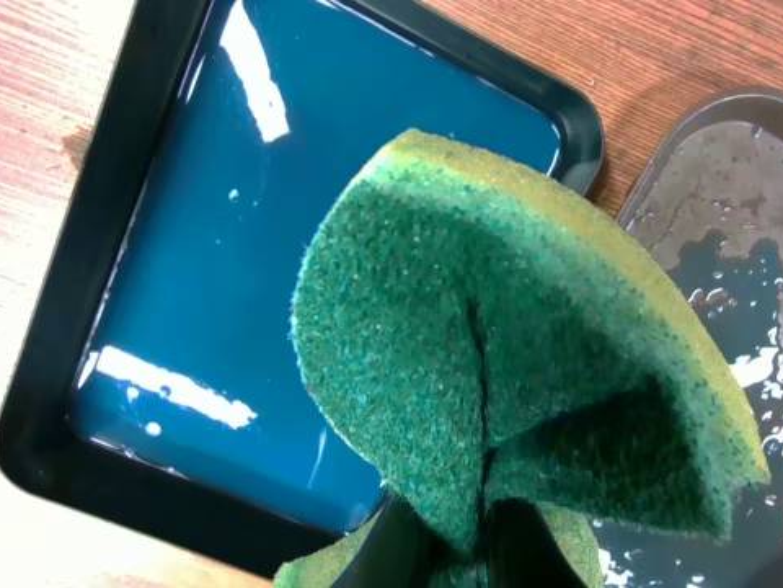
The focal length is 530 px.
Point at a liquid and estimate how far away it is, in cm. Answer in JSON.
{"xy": [305, 89], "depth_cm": 24.1}
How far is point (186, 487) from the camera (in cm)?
28.4
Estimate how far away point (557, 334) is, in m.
0.073
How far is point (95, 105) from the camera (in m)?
0.240
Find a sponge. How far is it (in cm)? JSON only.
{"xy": [516, 373], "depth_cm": 7.4}
